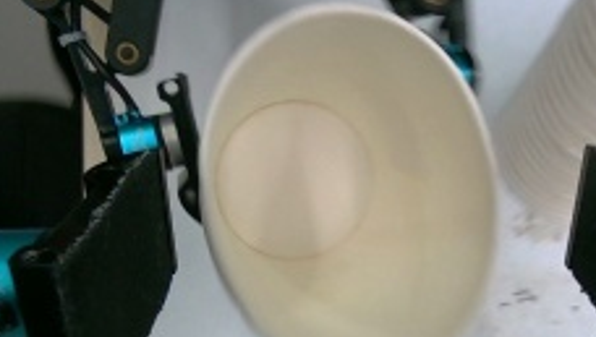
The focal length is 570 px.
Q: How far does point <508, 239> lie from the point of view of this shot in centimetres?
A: 23.6 centimeters
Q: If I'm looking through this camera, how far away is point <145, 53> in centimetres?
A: 13.9 centimeters
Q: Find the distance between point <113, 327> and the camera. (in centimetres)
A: 8.6 centimeters
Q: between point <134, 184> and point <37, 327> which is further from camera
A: point <134, 184>
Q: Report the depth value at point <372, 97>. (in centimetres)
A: 16.1 centimeters
